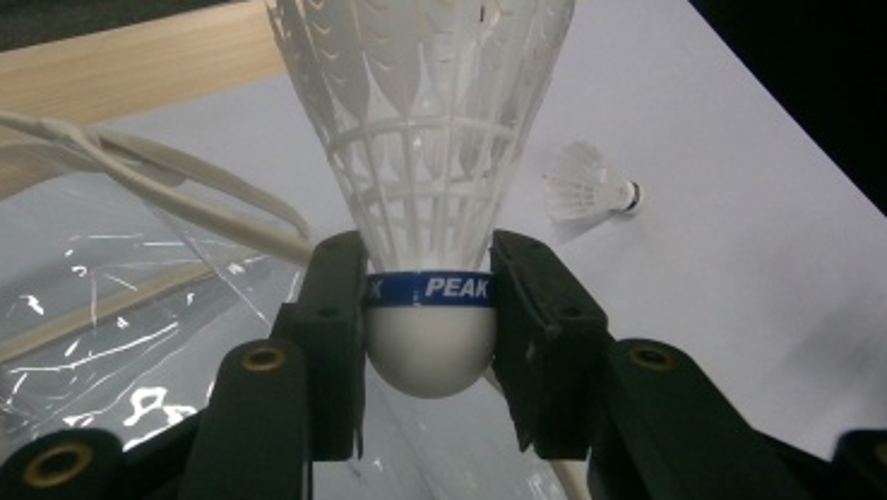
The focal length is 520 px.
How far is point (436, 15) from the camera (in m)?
0.079
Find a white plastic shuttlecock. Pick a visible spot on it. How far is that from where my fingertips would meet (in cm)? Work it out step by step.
Where the fingertips would meet: at (422, 277), depth ≈ 11.4 cm
White plastic shuttlecock: at (587, 188), depth ≈ 43.0 cm
Ahead = object depth - fingertip depth = 43.0 - 11.4 = 31.6 cm
Right of the fingertips ≈ 16.3 cm
Down from the fingertips ≈ -5.2 cm
Straight-line distance = sqrt(ahead^2 + right^2 + down^2) = sqrt(31.6^2 + 16.3^2 + (-5.2)^2) = 35.9 cm
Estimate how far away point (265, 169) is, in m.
0.382
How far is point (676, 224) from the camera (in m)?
0.443
